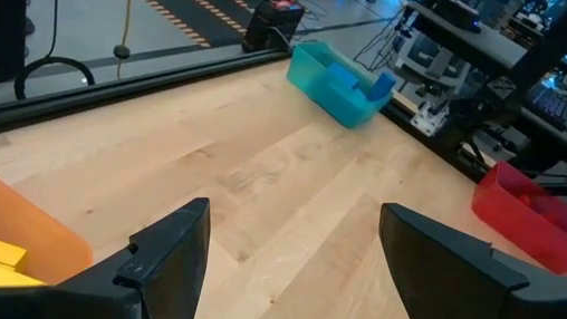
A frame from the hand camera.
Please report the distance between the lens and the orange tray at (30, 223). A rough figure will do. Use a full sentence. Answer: The z-distance from the camera to the orange tray at (30, 223) is 25 cm.
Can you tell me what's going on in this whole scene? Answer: Two dark gripper fingers reach over a light wooden tabletop whose middle is empty. Colourful plastic bins sit around its edges: an orange one with something yellow in it, a teal one holding something blue, and a red one. Beyond the table are a grey floor with striped markings, cables and assorted equipment.
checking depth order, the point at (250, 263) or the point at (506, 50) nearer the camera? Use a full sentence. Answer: Depth-wise, of the point at (250, 263) and the point at (506, 50), the nearer is the point at (250, 263).
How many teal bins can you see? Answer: Just one.
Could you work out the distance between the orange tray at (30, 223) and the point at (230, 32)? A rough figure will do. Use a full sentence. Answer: Taking depth into account, the orange tray at (30, 223) and the point at (230, 32) are 295 cm apart.
